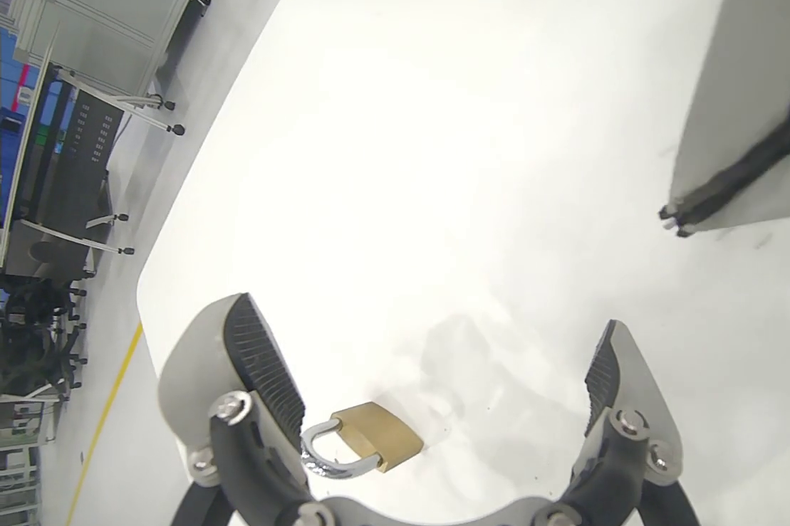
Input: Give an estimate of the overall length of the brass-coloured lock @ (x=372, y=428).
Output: Approximately 2 inches.
